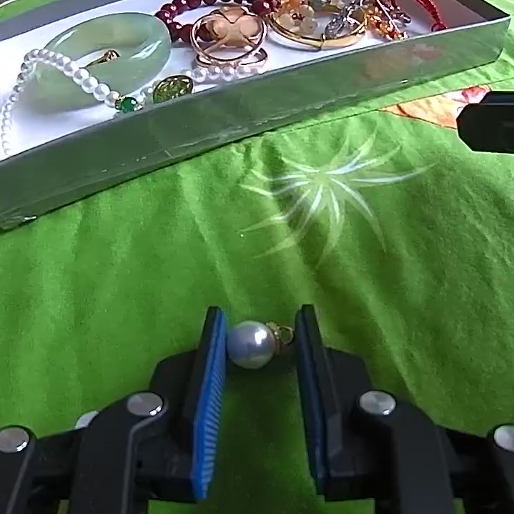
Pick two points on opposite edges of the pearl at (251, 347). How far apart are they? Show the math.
Actual size ≈ 1.4 cm
Edge pixels: (251, 321), (251, 369)
Apparent size = 369 - 321 = 48 px
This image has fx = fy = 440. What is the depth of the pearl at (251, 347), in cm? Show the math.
Depth = focal length * actual size / apparent size = 440 * 1.4 / 48 = 12.8 cm
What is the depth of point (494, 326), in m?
0.129
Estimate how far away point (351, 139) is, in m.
0.189
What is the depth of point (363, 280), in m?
0.144
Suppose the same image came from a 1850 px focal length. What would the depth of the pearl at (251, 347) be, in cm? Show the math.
Depth = focal length * actual size / apparent size = 1850 * 1.4 / 48 = 54.0 cm
